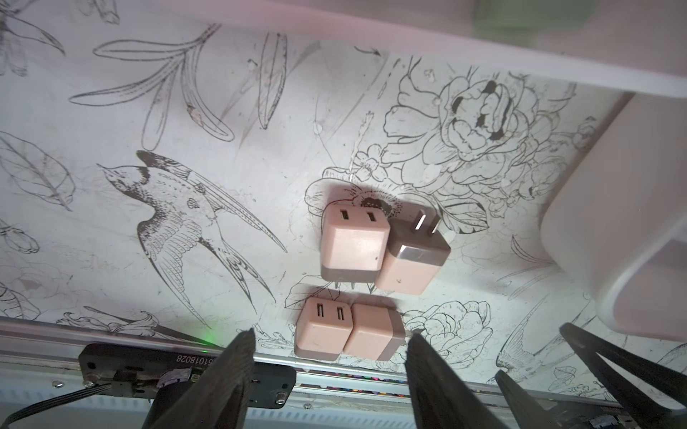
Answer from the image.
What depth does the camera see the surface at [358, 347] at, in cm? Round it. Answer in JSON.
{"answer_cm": 21}

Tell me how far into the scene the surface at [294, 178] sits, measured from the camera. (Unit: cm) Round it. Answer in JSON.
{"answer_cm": 16}

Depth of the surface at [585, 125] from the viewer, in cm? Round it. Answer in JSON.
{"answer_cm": 15}

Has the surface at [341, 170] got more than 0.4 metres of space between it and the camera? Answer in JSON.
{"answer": false}

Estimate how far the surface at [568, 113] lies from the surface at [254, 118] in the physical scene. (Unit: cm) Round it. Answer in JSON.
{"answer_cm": 19}

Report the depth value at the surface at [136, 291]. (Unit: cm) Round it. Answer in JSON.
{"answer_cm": 19}

